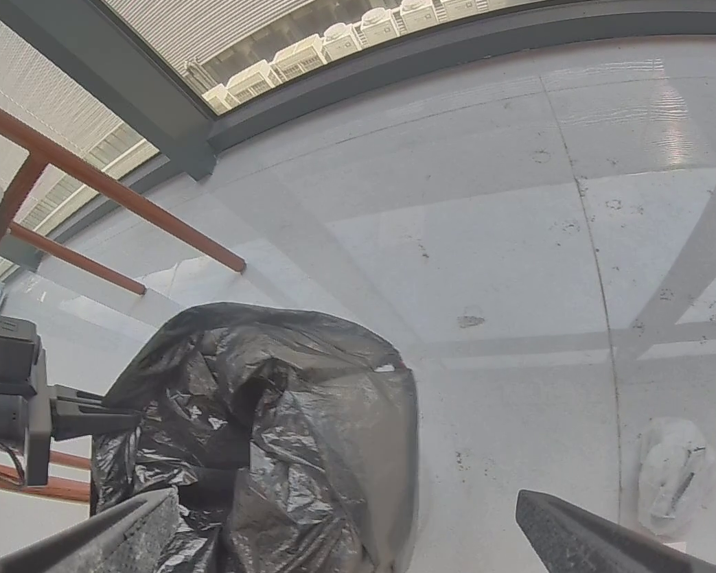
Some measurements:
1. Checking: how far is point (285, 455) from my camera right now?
155 millimeters
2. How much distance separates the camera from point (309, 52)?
728 millimeters
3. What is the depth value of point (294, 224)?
645 millimeters
